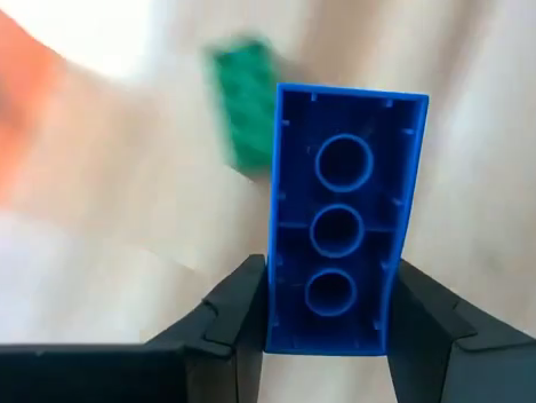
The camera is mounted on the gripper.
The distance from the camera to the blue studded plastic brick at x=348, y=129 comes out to 8.2 cm.
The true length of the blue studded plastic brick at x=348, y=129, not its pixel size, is 6.2 cm.
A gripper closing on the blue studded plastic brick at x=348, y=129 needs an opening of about 3.0 cm.
